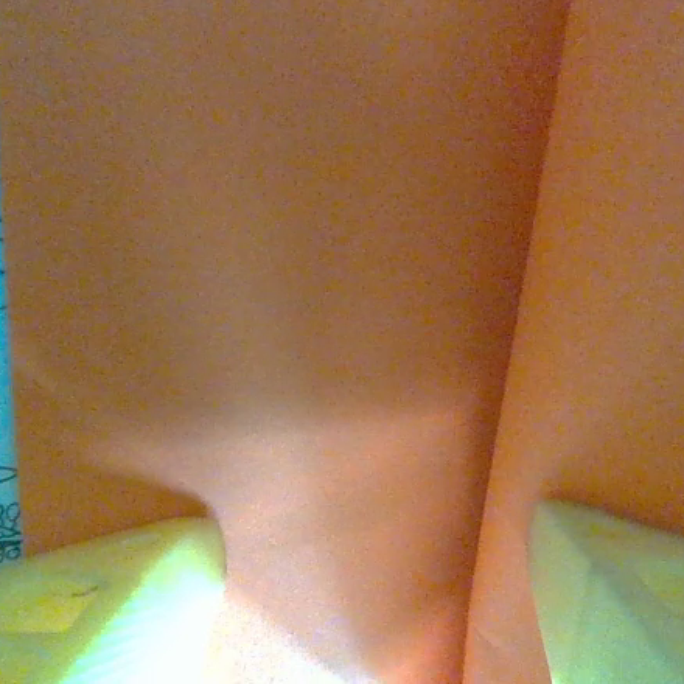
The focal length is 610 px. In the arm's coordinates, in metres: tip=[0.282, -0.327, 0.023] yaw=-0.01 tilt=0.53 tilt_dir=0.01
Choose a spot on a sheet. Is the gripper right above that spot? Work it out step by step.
Sheet: at (271, 249)
Spot straight below the gripper: (348, 510)
Error right in the picture ≈ -0.008 m
Error up in the picture ≈ 0.046 m
Picture right, in the arm's axes = (cos(yaw), sin(yaw)) = (cos(-0.01), sin(-0.01)) = (1.000, -0.010)
Picture up, in the arm's axes = (-sin(yaw), cos(yaw)) = (0.010, 1.000)
Move = error right × picture right + error up × picture up = -0.008 × (1.000, -0.010) + 0.046 × (0.010, 1.000) = (-0.008, 0.046) m
Goal = tip + move = (0.282, -0.327) + (-0.008, 0.046) = (0.274, -0.281) m
Length of the move = √((-0.008)² + 0.046²) = 0.047 m
Lined up (within 0.02 m)? 0.047 ≥ 0.02, so no
